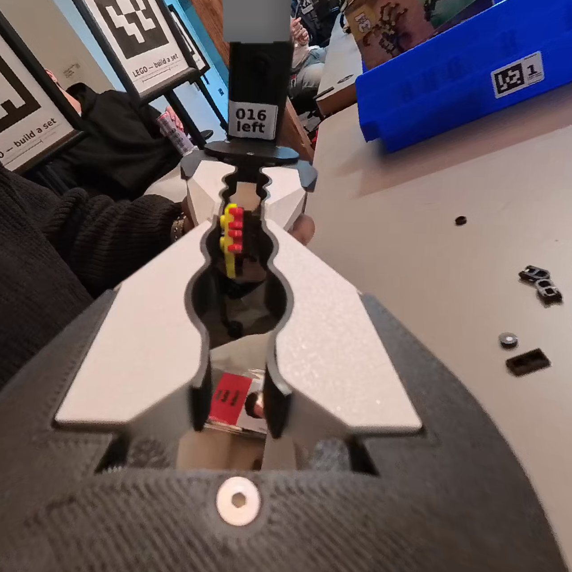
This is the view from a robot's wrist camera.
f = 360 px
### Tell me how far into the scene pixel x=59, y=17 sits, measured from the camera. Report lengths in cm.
291 cm

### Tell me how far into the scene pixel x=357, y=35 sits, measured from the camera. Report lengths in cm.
44 cm

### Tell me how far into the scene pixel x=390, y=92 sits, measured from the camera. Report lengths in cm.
39 cm

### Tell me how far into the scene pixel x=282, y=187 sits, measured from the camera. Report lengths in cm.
21 cm

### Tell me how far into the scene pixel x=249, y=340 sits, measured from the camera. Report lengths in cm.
31 cm

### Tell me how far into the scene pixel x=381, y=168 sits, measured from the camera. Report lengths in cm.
43 cm

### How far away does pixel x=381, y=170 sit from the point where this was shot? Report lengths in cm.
43 cm

